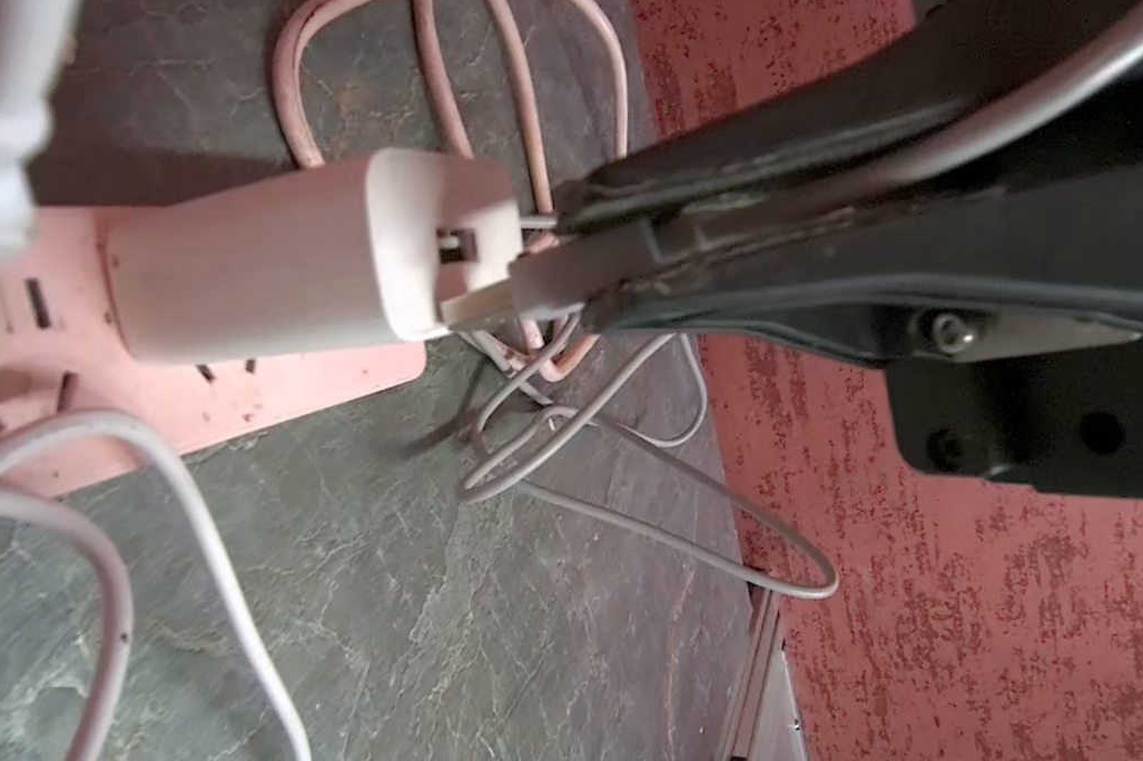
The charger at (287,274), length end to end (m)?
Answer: I'd put the charger at (287,274) at 0.073 m.
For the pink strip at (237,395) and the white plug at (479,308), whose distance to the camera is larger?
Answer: That would be the pink strip.
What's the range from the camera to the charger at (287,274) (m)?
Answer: Close to 0.111 m.
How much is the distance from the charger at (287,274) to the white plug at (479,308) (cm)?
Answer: Looks like 2.9 cm.
